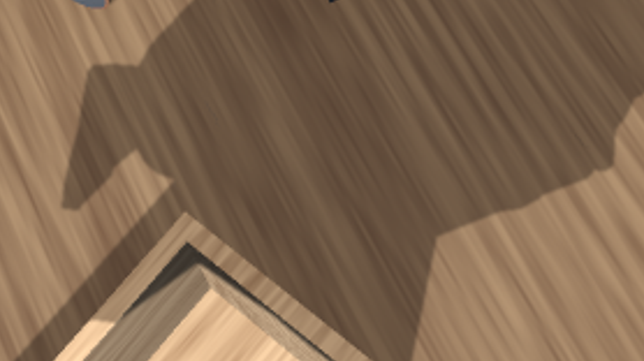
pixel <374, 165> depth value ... 22 cm
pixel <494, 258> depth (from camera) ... 22 cm
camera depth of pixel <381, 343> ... 21 cm
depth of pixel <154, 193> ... 22 cm
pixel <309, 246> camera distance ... 22 cm
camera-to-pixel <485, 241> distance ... 22 cm
